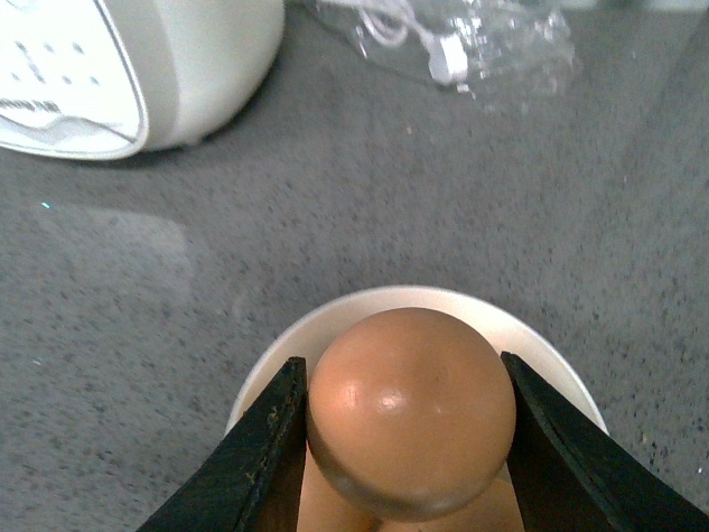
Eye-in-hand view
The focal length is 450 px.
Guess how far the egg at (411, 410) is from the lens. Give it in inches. roughly 3.1 in
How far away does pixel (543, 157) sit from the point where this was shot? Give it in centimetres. roughly 28.6 cm
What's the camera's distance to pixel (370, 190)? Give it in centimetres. roughly 27.2 cm
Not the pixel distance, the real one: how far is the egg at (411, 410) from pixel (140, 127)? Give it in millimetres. roughly 234 mm
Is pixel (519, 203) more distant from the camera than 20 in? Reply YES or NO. NO
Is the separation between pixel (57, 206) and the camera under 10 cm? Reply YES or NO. NO
